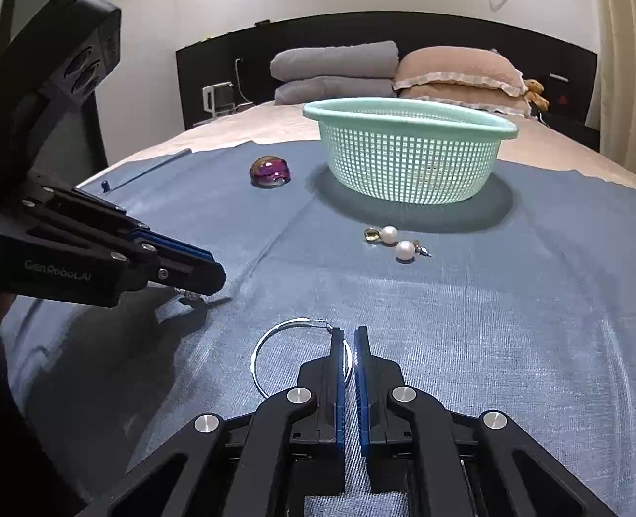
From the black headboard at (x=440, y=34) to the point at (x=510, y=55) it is 443 millimetres.
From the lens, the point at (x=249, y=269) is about 178 millimetres away.
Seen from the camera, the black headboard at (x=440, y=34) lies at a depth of 1242 millimetres.
